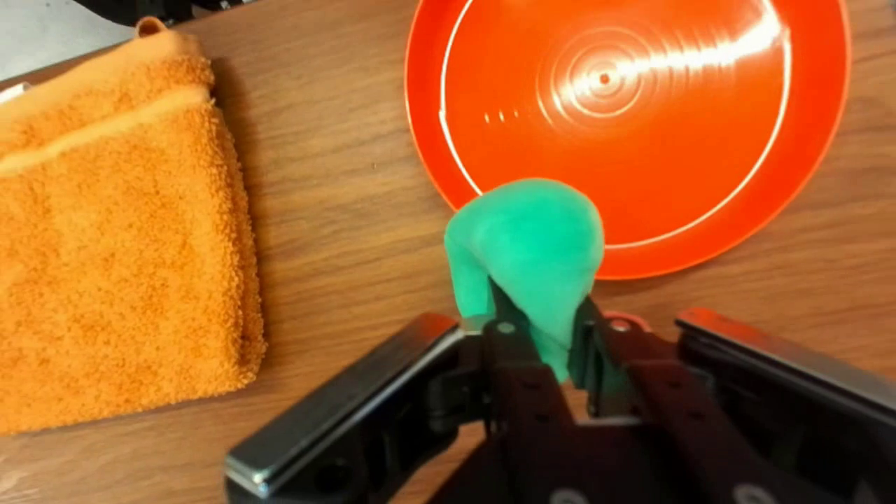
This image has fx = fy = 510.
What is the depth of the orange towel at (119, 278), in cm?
25.9
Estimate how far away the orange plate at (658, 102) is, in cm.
22.3
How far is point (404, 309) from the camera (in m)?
0.266
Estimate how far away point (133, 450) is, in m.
0.290
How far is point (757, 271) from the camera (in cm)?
24.1
